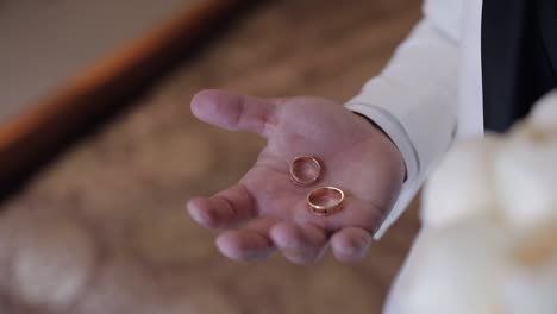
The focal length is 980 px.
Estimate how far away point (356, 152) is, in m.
0.62
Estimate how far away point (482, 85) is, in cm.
58.7
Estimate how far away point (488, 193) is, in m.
0.36
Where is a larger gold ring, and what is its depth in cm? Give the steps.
Position in the image: (325, 200)
Endpoints: (307, 202), (343, 198)
Size in the image = √((343 − 307)² + (202 − 198)²) = 36 px
Physical size ≈ 2.2 cm
Depth = focal length × physical size ÷ size in the image = 980 × 2.2 ÷ 36 = 59.9 cm
